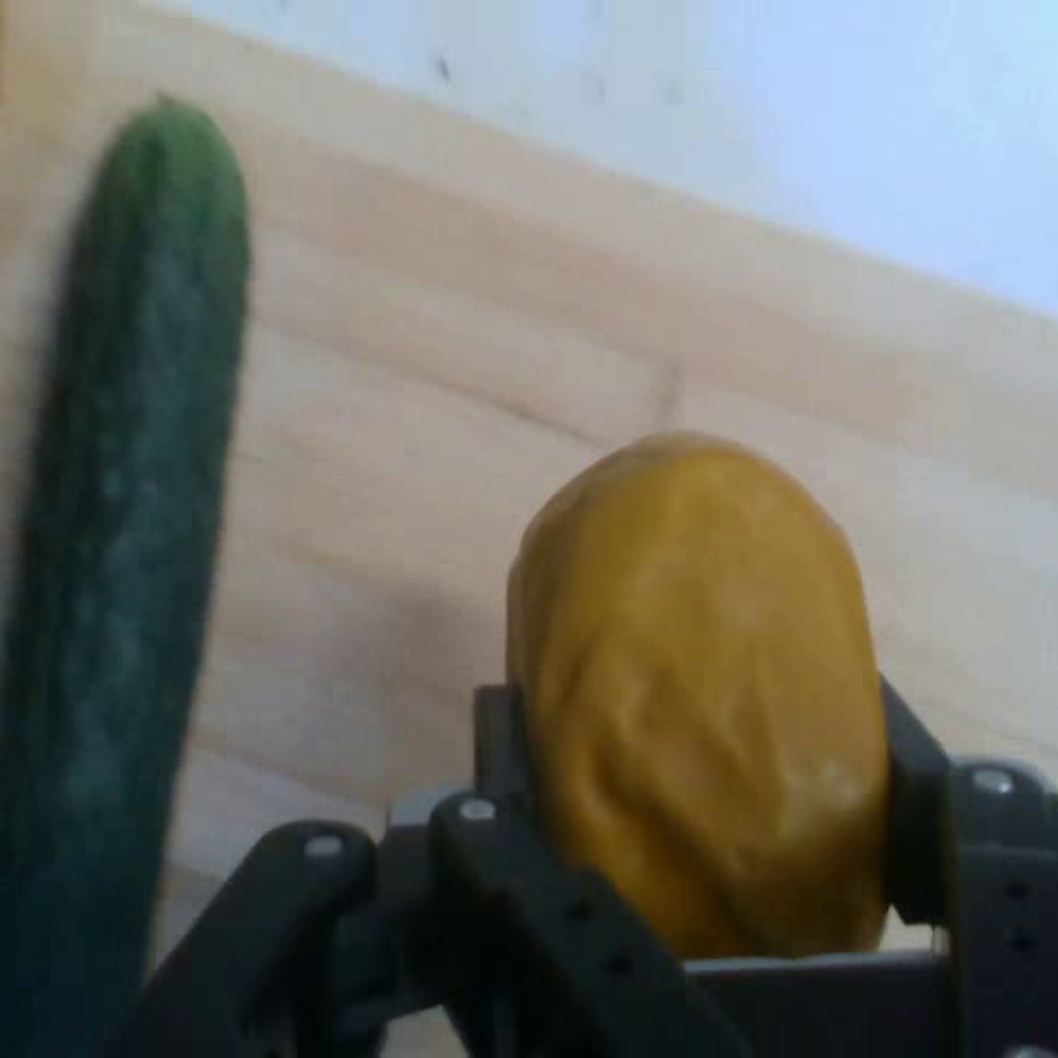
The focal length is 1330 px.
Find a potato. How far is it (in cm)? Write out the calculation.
Location: (702, 684)
Endpoints: (524, 700), (880, 691)
Apparent span = sqrt((880 - 524)^2 + (700 - 691)^2) = 356 px
Real span: about 4.1 cm
Distance from the camera = focal length * real span / apparent span = 1330 * 4.1 / 356 = 15.3 cm
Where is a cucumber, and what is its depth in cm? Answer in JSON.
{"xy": [120, 594], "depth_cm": 26.7}
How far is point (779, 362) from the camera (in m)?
0.337
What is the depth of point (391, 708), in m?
0.304
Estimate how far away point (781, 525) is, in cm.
16.4
